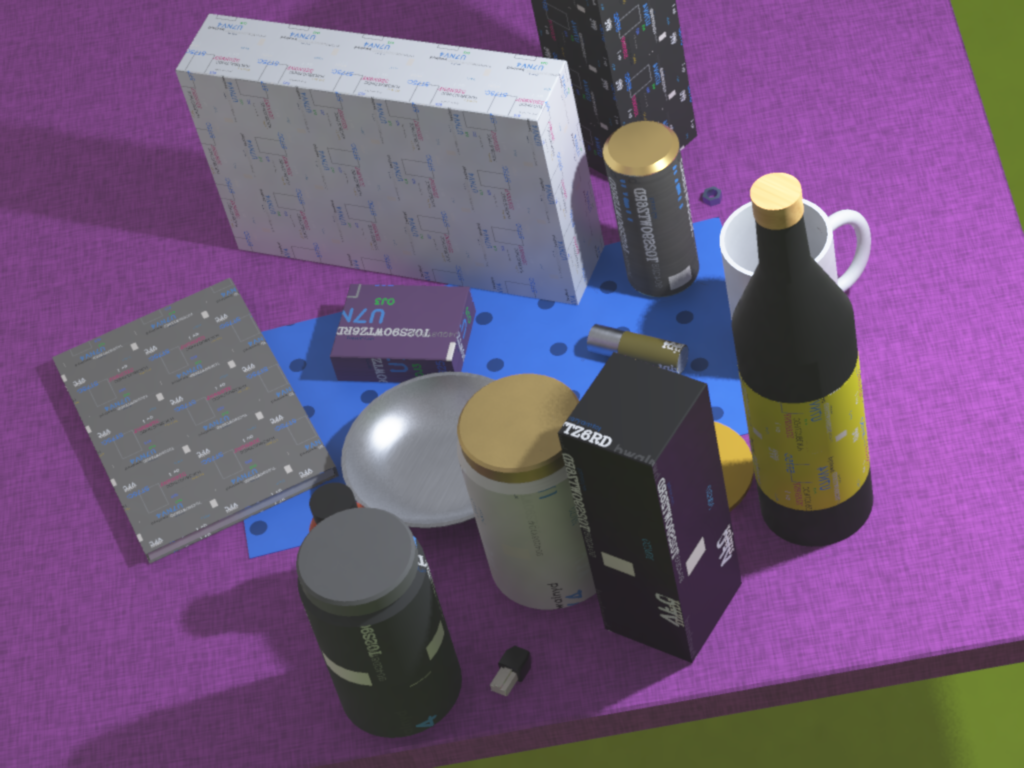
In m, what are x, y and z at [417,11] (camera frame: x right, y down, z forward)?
(-0.077, -0.303, 2.208)

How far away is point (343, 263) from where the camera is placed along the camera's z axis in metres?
2.031

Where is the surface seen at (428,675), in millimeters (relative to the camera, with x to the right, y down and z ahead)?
(-53, 184, 1715)

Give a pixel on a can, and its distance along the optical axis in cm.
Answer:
(652, 208), 188.7 cm

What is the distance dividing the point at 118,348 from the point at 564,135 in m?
0.378

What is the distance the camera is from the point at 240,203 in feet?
6.622

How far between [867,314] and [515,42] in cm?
41.4

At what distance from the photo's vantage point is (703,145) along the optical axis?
2.056 meters

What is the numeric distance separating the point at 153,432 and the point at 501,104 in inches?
13.80

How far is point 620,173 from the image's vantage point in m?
1.867

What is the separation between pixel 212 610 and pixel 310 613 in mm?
196

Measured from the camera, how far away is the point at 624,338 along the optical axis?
1915mm

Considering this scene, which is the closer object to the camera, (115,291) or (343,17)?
(115,291)

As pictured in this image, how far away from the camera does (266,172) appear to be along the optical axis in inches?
77.88

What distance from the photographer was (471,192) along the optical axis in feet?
6.275

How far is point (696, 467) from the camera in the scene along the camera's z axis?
1659 millimetres

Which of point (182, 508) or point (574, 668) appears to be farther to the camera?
point (182, 508)

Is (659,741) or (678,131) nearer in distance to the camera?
(678,131)
